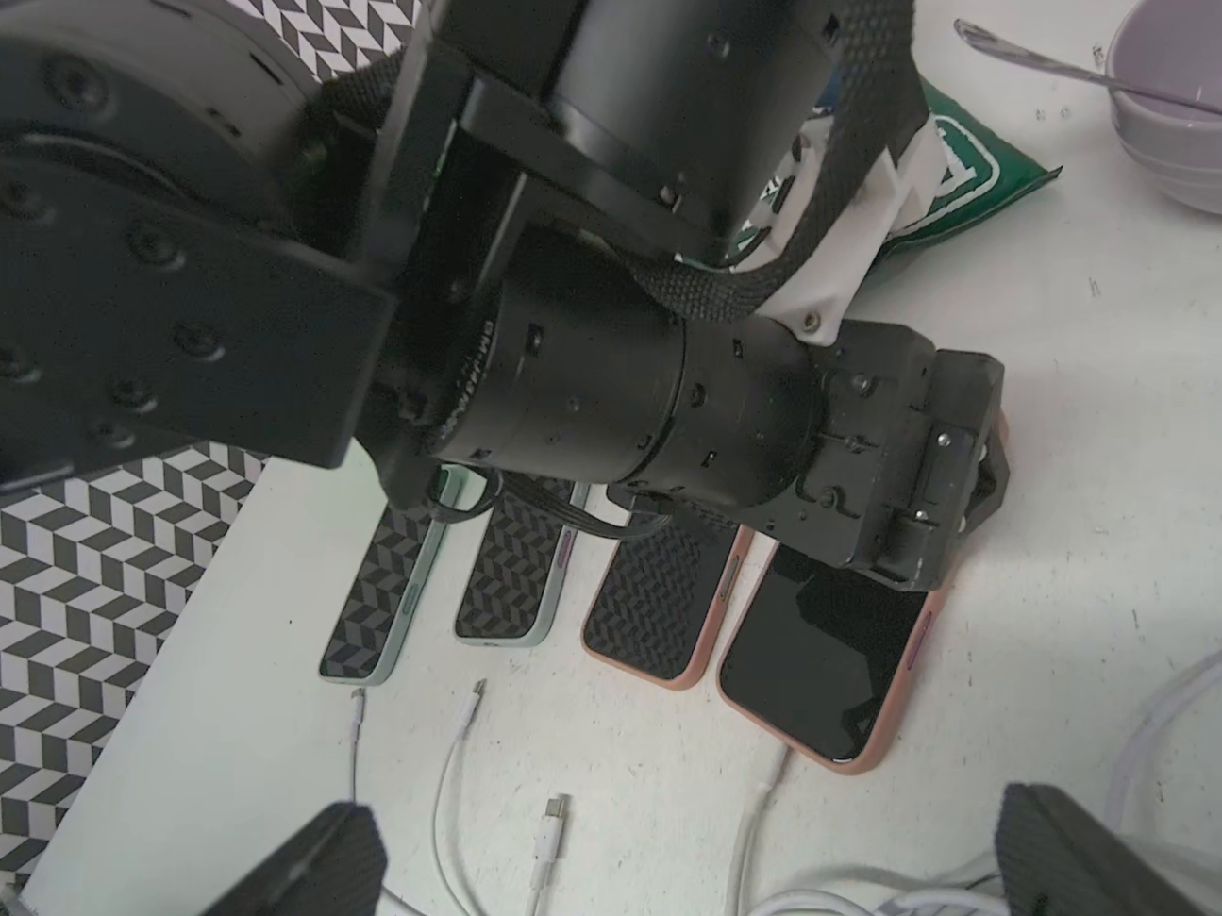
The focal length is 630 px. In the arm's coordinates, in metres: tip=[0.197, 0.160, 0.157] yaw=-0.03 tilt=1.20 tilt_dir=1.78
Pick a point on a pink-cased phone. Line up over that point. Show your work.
Pink-cased phone: at (818, 648)
Where the gripper would land: (882, 904)
Error right in the picture: about -0.003 m
Error up in the picture: about 0.075 m
Picture right, in the arm's axes = (cos(yaw), sin(yaw)) = (cos(-0.03), sin(-0.03)) = (1.000, -0.030)
Picture up, in the arm's axes = (-sin(yaw), cos(yaw)) = (0.030, 1.000)
Move = error right * picture right + error up * picture up = -0.003 * (1.000, -0.030) + 0.075 * (0.030, 1.000) = (-0.001, 0.075) m
Target = tip + move = (0.197, 0.160) + (-0.001, 0.075) = (0.196, 0.235) m
Distance to move = sqrt((-0.001)^2 + 0.075^2) = 0.075 m
Lined up already (within 0.02 m)? 0.075 >= 0.02, so no
